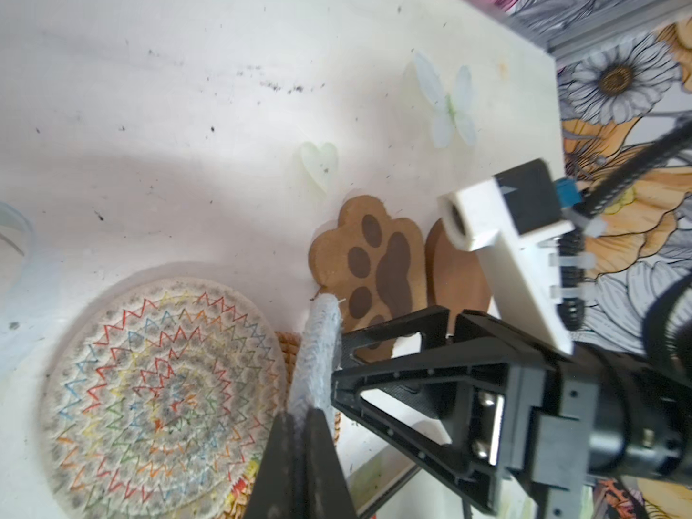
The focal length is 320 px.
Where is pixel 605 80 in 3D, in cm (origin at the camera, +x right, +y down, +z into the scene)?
(41.6, -27.5, 58.4)

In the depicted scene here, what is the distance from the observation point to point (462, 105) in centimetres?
35.6

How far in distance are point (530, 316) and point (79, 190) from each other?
0.217 meters

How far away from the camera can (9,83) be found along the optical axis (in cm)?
10.8

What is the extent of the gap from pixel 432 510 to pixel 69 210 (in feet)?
1.099

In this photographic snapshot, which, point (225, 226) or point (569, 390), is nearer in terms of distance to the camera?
point (569, 390)

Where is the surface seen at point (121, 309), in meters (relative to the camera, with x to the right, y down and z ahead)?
(-0.100, 0.021, 0.131)

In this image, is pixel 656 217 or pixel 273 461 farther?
pixel 656 217

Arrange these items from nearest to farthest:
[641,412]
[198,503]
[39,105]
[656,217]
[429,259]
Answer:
[39,105], [198,503], [641,412], [429,259], [656,217]

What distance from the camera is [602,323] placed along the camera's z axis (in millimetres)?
637

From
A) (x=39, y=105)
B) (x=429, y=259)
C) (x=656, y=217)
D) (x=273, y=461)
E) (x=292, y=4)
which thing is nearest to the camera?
(x=273, y=461)

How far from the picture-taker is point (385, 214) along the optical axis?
0.255 m

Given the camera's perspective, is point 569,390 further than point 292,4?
No

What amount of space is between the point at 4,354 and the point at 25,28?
0.407 ft

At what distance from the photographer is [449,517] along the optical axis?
31.0cm

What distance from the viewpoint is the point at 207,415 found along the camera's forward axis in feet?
0.501

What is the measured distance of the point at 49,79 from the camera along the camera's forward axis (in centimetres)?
11.7

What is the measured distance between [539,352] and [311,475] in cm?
12.2

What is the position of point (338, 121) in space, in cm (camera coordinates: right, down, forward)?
(-0.7, -9.4, 23.2)

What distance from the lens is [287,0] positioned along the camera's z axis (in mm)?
203

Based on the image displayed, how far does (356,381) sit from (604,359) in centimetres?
12.1

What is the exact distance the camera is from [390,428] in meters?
0.162

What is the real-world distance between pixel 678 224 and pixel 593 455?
55.7cm
